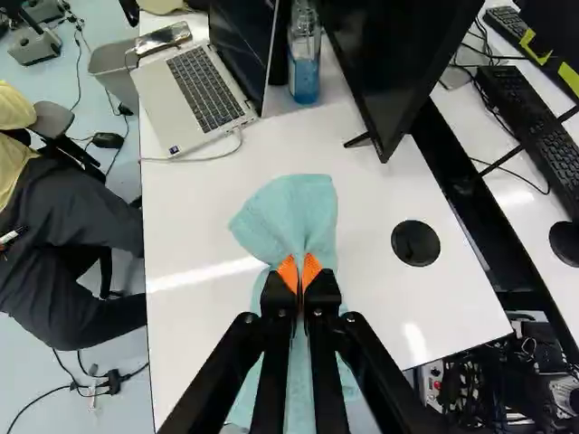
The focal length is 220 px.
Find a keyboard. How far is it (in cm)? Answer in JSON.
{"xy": [212, 101], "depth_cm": 51.0}
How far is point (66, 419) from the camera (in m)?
0.96
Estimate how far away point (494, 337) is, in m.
0.35
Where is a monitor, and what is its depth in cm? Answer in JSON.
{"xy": [394, 45], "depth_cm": 29.8}
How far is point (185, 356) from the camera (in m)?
0.35
